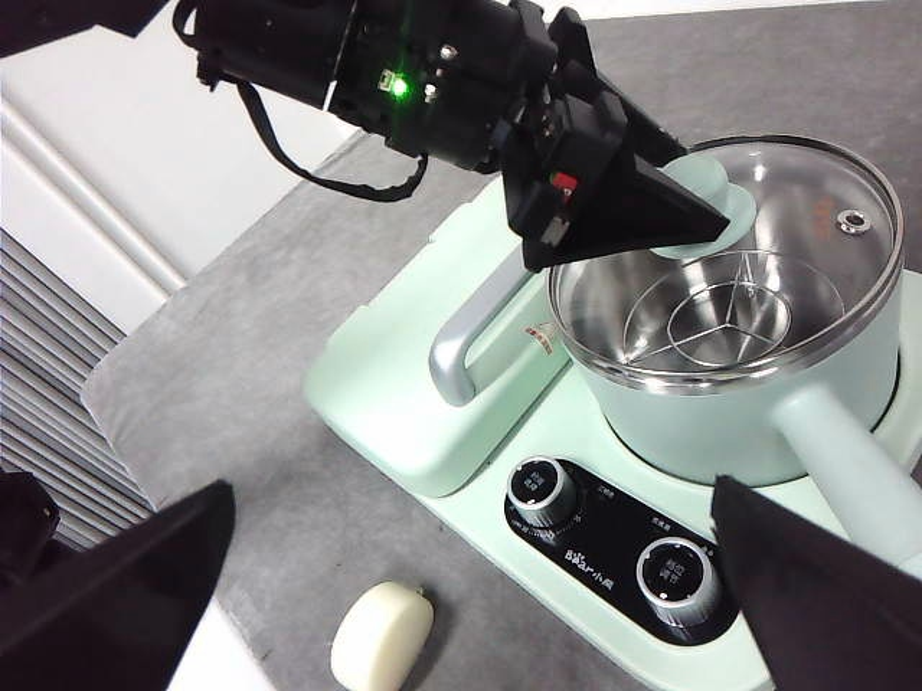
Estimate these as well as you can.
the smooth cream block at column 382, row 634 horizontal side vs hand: left
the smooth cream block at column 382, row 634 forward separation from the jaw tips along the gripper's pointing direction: 17.9 centimeters
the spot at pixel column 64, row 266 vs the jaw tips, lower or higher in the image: higher
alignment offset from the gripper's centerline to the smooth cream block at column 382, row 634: 5.1 centimeters to the left / 21.4 centimeters down
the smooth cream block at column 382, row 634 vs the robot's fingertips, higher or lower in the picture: lower
